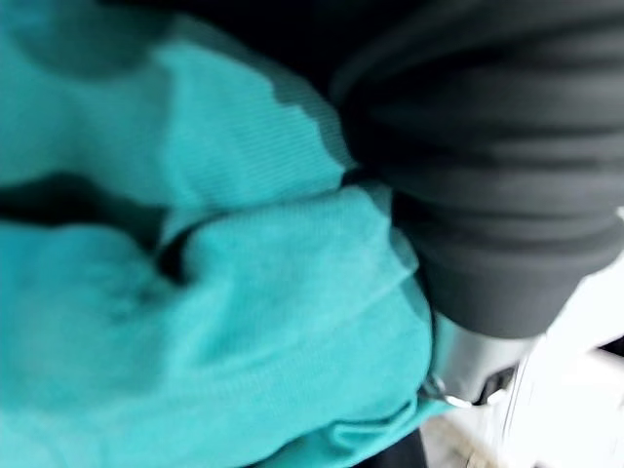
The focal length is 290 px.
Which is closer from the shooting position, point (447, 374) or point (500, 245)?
point (500, 245)

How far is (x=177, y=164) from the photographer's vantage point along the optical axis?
6.4 cm

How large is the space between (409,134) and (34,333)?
93mm

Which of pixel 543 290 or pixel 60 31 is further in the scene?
pixel 543 290

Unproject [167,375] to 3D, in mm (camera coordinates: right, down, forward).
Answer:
(-33, 29, 64)

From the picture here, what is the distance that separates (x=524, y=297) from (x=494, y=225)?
0.089 ft

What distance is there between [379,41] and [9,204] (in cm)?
8.7

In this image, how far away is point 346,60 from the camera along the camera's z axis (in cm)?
6.8

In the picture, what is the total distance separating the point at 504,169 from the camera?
67 millimetres

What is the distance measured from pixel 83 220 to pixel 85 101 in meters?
0.026

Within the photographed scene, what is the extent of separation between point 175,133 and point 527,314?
0.353 ft

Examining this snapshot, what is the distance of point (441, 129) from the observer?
68 millimetres

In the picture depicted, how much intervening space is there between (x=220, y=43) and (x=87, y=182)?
4.2 centimetres

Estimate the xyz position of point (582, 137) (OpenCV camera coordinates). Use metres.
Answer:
(0.055, -0.022, 0.062)

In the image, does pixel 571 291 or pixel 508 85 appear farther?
pixel 571 291

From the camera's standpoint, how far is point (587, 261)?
78mm

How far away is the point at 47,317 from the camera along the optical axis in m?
0.060

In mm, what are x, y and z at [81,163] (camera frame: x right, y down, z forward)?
(-51, -17, 63)

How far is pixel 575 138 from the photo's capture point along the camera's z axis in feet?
0.203

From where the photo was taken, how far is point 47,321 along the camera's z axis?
6.0cm

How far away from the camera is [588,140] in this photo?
6.3cm
